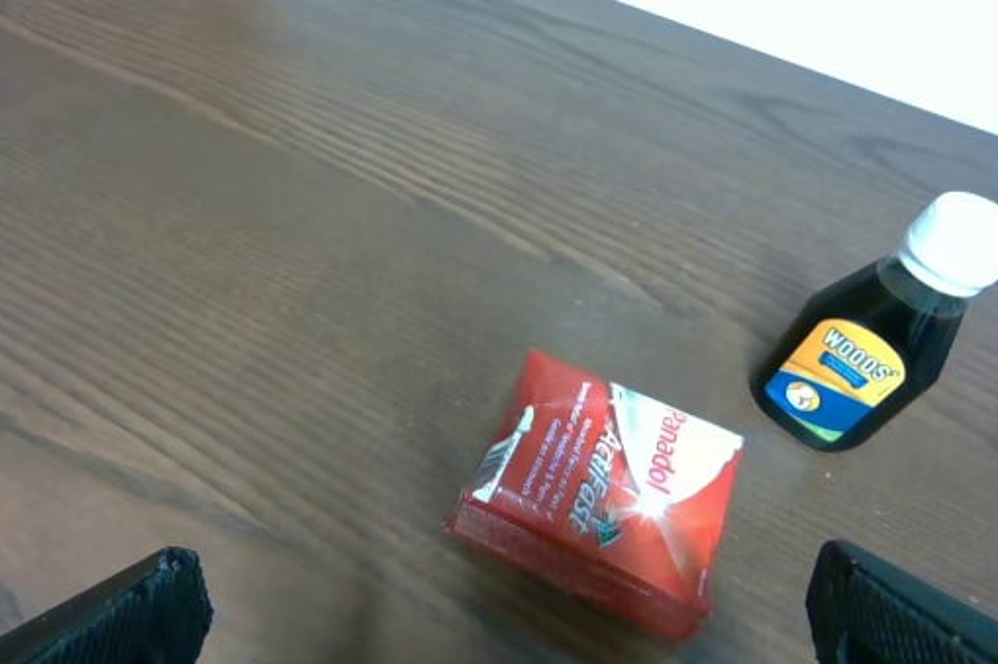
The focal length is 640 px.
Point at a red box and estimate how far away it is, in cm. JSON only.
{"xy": [595, 500], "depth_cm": 20.3}
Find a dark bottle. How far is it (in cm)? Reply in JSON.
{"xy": [855, 359], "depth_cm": 23.4}
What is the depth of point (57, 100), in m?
0.341
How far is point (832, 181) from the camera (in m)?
0.414
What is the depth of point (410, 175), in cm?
34.7
